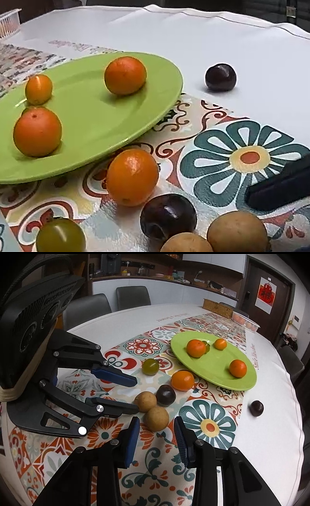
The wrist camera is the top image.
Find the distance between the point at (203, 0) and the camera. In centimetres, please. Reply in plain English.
The point at (203, 0) has a depth from the camera of 231.0 centimetres.
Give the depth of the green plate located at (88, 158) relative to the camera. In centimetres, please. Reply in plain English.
Relative to the camera, the green plate located at (88, 158) sits at a depth of 18.5 centimetres.
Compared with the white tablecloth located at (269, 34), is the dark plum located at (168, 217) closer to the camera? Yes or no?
Yes
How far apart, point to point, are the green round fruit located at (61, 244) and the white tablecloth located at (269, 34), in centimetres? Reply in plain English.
Measured point to point, the green round fruit located at (61, 244) and the white tablecloth located at (269, 34) are 41.8 centimetres apart.
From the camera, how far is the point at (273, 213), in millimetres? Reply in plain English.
The distance between the lens and the point at (273, 213) is 151 millimetres.
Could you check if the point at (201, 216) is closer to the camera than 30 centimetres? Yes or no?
Yes
